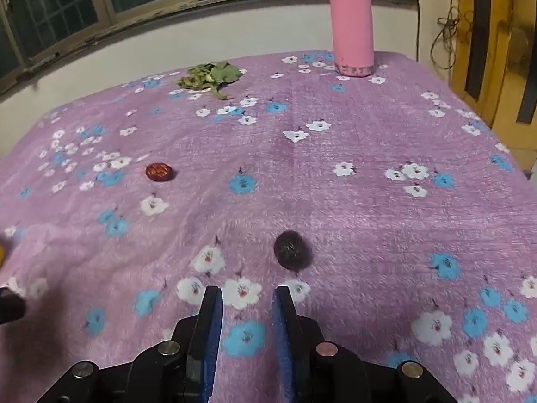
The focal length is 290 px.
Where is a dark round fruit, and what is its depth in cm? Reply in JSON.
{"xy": [291, 251], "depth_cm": 17.9}
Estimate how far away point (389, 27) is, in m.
0.85
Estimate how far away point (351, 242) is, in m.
0.18
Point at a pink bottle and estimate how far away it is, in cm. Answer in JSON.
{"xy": [351, 5], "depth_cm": 29.3}
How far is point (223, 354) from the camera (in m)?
0.15
